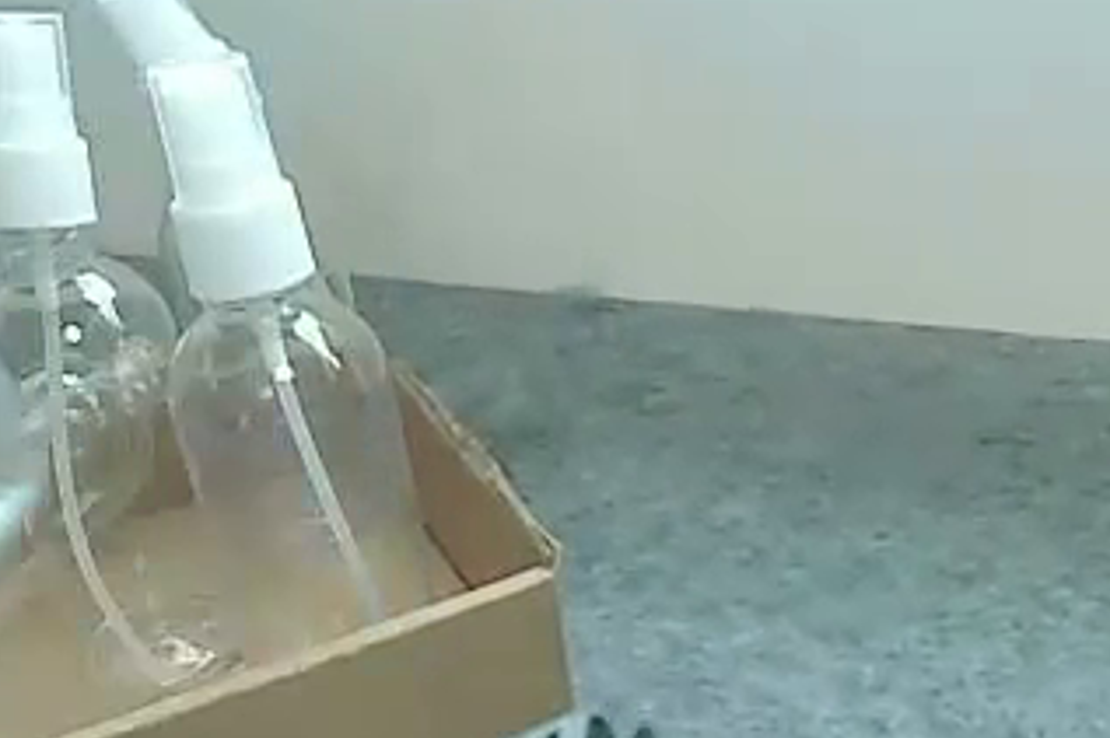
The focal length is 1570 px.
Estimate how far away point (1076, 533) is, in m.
0.380
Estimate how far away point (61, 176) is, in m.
0.310
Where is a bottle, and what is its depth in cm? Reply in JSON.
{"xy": [285, 400], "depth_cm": 29.5}
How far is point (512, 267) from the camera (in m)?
0.533
